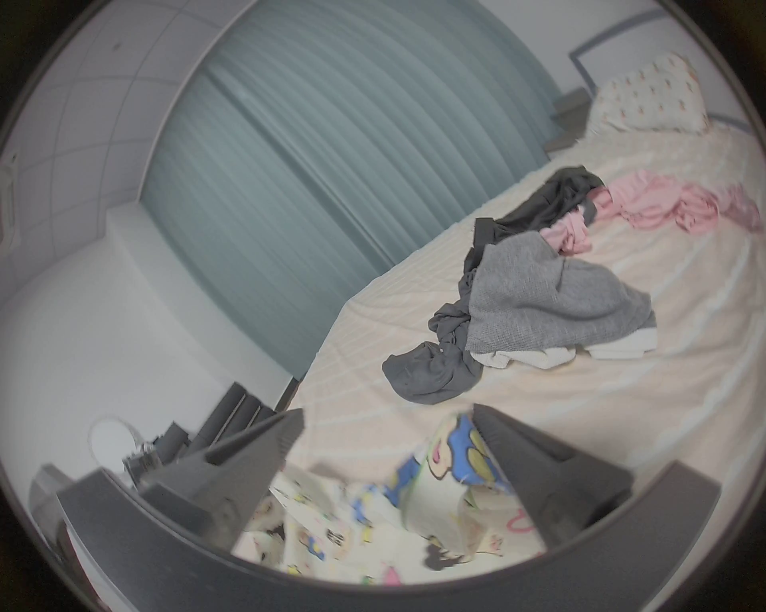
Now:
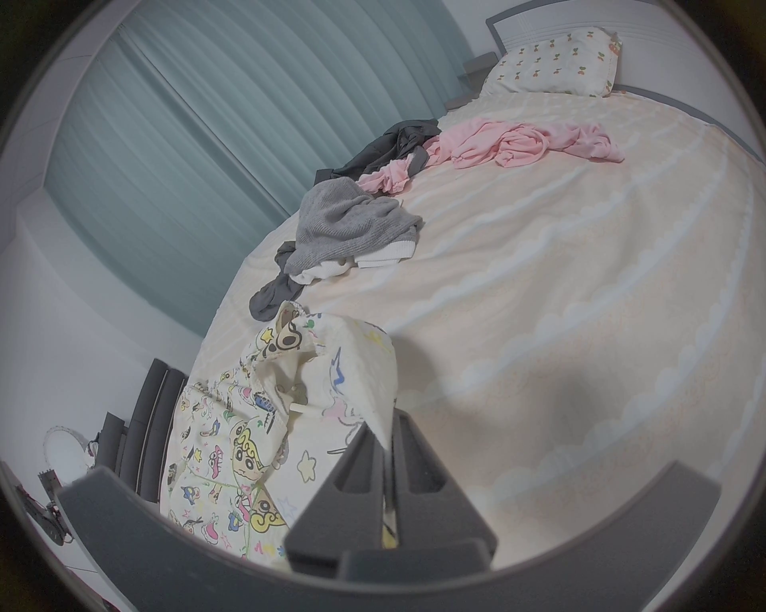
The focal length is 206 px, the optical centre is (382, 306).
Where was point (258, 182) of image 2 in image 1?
[363, 228]
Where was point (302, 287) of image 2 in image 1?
[483, 368]
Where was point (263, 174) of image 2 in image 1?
[368, 220]
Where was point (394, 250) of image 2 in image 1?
[640, 340]
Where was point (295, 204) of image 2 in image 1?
[399, 252]
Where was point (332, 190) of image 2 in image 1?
[537, 249]
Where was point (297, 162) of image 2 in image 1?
[402, 210]
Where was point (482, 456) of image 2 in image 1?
out of view
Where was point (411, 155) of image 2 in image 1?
[581, 208]
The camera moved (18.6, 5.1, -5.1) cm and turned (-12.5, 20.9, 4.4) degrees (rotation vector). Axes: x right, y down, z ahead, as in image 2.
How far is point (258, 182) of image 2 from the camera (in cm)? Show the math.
Same point in image 1: (363, 228)
Lens distortion: too large to triangulate
Depth: about 107.8 cm
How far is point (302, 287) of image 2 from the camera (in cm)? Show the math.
Same point in image 1: (483, 368)
Lens distortion: too large to triangulate
Depth: about 36.1 cm
